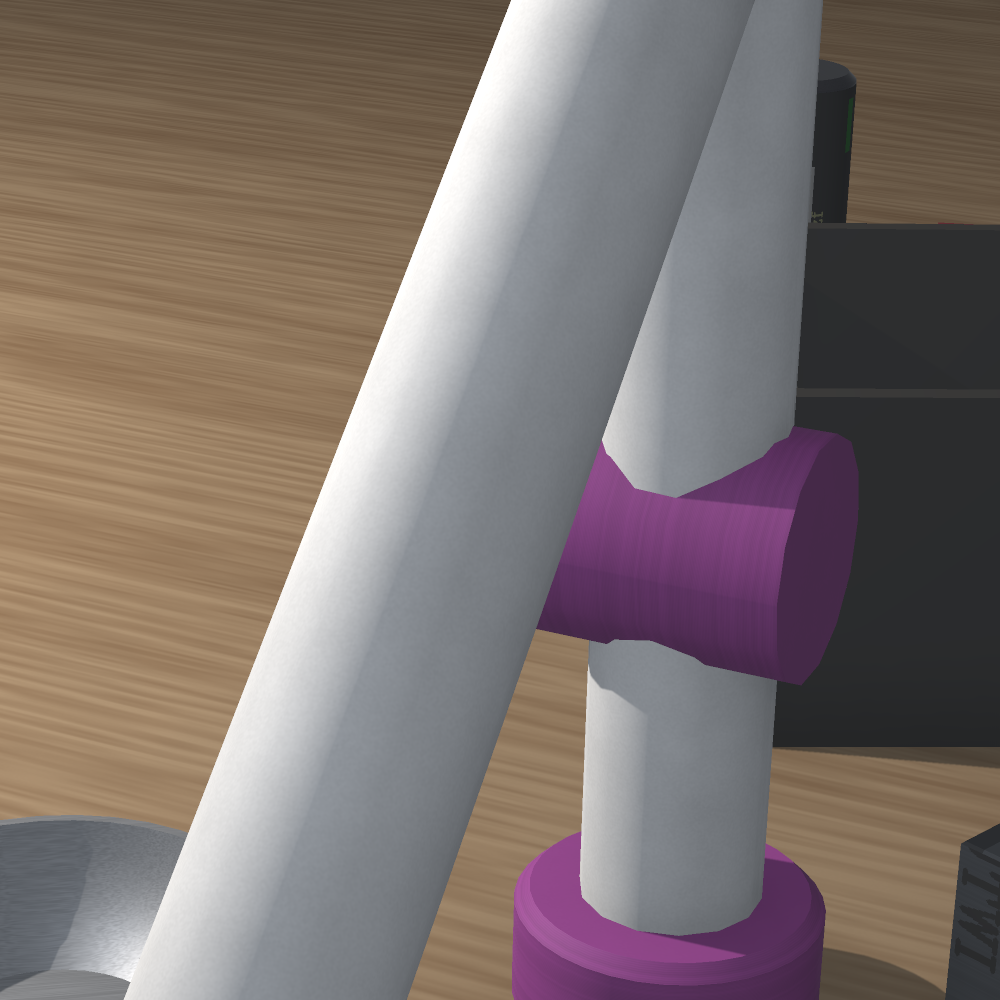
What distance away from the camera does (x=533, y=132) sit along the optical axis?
1.644 ft

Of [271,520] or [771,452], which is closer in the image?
[771,452]

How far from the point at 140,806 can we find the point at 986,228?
0.401 metres

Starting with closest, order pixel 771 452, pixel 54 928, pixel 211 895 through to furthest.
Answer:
pixel 211 895 < pixel 771 452 < pixel 54 928

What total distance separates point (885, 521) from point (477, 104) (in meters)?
0.317

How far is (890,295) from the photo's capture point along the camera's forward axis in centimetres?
97.0

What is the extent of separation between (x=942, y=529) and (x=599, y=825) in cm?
20.1

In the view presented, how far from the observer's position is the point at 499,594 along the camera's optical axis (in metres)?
0.473

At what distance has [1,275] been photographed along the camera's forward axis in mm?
1290

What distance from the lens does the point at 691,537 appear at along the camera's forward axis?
60.0 centimetres

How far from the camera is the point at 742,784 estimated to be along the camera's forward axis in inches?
25.15

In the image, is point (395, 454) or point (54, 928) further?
point (54, 928)

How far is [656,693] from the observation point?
62.4cm

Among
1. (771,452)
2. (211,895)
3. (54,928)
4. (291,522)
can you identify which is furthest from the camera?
(291,522)

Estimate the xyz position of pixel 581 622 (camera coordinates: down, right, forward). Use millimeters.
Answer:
(30, 20, 625)

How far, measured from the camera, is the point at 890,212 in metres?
1.444

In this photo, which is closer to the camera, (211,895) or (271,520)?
(211,895)

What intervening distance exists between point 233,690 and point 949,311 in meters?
0.318

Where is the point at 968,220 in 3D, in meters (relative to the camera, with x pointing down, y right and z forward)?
(-0.157, 0.264, 1.432)

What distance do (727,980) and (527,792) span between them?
6.50 inches

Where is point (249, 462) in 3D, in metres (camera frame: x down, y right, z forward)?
(-0.015, -0.104, 1.052)

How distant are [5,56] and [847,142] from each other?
30.48 inches

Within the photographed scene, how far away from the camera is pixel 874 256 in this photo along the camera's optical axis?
96.4 centimetres
